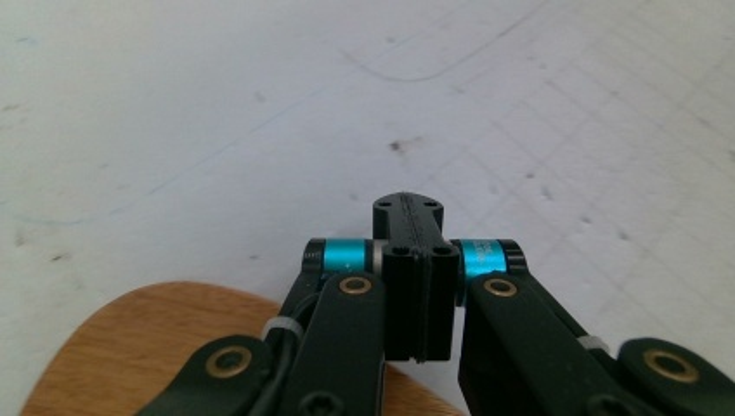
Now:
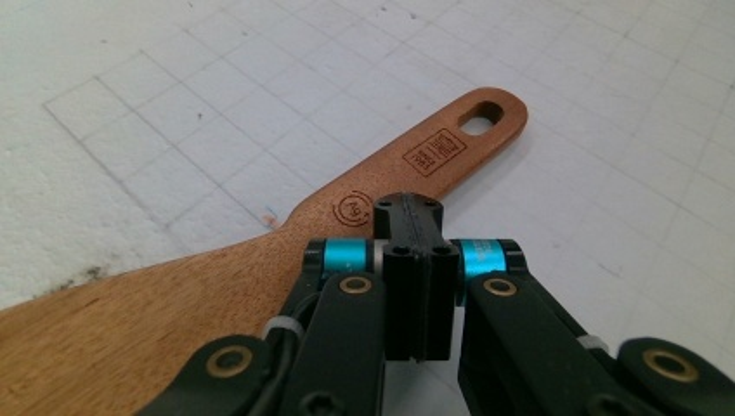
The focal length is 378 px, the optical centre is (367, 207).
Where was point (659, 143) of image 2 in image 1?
out of view
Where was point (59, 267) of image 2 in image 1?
out of view
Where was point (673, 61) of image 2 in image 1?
out of view
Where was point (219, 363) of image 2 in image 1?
on the gripper
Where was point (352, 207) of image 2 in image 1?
out of view
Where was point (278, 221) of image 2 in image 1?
out of view
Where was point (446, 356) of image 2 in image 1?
on the gripper
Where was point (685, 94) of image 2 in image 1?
out of view
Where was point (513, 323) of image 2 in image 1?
on the gripper
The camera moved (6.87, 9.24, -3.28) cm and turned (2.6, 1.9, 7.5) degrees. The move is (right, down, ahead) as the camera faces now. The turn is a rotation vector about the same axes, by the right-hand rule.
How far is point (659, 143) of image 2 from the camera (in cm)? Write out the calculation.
In image 1: out of view, so can't triangulate
Depth by eye ≈ 14.3 cm
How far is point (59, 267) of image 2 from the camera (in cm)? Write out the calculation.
In image 1: out of view, so can't triangulate
Depth by eye ≈ 10.5 cm
